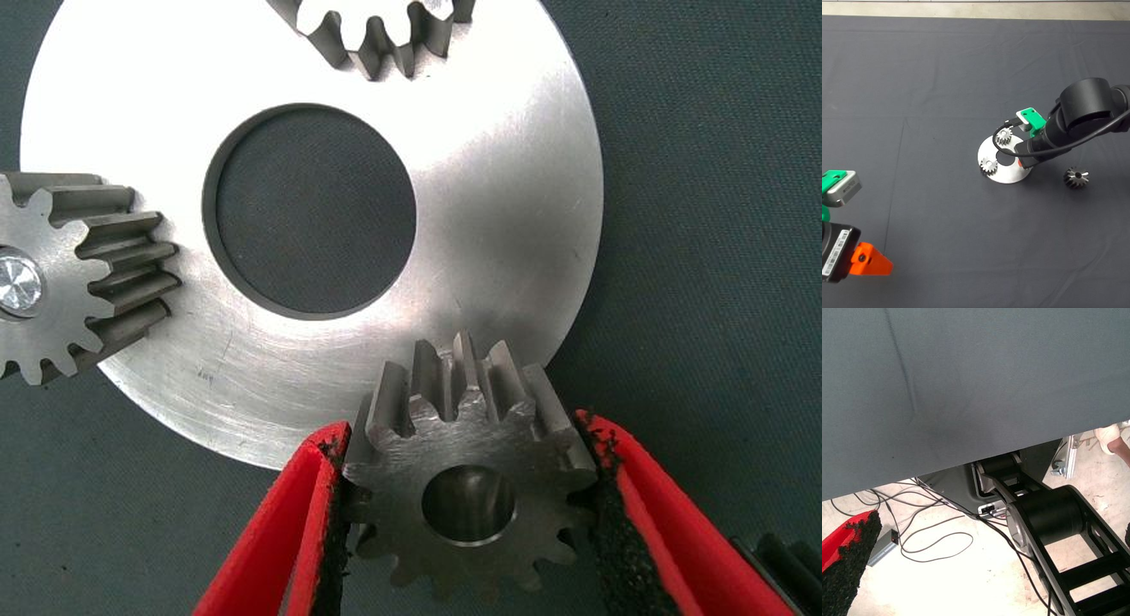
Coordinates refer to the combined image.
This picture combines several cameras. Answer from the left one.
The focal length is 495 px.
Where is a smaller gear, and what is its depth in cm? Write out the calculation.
Position in the image: (468, 499)
Edge pixels: (353, 437), (569, 495)
Apparent span = √((569 - 353)² + (495 - 437)²) = 224 px
True span ≈ 3.6 cm
Distance = focal length × true span / apparent span = 495 × 3.6 / 224 = 8.0 cm
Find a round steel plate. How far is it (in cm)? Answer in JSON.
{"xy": [515, 192], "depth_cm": 11.4}
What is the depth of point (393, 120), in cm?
11.0
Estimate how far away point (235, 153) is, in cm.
11.7
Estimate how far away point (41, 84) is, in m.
0.108
